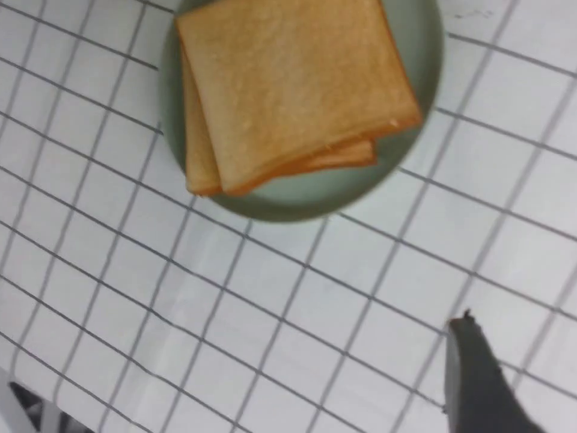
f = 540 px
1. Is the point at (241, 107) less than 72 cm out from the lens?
yes
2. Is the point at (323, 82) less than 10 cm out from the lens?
no
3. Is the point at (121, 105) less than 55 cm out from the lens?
yes
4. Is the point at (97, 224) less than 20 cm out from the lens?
no
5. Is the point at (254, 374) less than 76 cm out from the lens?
yes
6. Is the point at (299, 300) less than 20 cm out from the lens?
no
